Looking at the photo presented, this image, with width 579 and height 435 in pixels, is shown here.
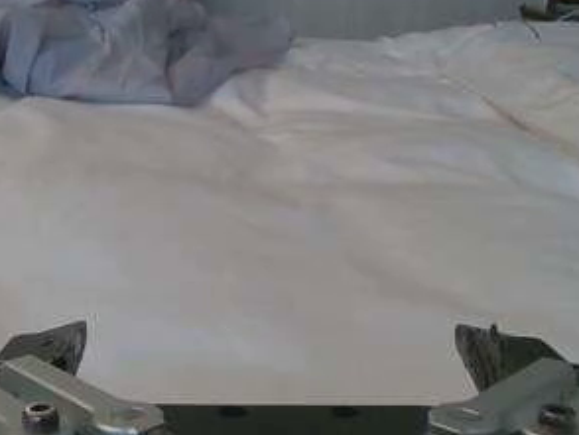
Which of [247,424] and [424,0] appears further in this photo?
[424,0]

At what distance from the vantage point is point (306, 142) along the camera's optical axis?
707 millimetres

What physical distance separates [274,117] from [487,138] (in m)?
0.238

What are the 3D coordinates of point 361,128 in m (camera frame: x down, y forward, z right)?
(-0.086, 0.745, 0.068)

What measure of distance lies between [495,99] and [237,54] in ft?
1.184

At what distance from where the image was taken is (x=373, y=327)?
402mm

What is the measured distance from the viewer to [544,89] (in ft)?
2.732

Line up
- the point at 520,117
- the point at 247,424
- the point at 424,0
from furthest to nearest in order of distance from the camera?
the point at 424,0 → the point at 520,117 → the point at 247,424

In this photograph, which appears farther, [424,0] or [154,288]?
[424,0]

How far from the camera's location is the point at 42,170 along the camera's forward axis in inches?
22.56

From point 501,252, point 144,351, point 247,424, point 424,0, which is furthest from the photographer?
point 424,0

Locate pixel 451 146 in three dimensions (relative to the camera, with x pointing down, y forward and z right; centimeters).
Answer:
(-6.2, 67.6, 14.0)

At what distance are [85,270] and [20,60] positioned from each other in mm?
485

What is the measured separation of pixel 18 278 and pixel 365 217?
0.230 m

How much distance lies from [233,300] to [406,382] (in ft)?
0.348

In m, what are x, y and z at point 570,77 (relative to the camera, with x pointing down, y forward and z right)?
(-0.149, 0.825, 0.295)

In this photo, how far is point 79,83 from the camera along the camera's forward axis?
0.838m

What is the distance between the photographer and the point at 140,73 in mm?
857

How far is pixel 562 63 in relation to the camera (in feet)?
2.922

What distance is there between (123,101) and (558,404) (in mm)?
738

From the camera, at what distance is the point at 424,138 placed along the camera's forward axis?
27.24 inches

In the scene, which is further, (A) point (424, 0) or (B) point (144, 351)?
(A) point (424, 0)

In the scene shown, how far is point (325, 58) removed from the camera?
1.245 m
